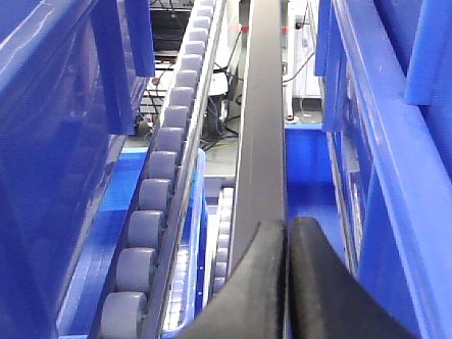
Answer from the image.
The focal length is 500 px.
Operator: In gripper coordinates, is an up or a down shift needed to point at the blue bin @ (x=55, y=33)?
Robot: up
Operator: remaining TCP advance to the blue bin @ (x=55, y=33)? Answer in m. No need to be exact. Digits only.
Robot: 0.14
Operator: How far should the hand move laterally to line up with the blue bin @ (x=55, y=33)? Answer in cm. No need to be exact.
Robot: 11 to the left
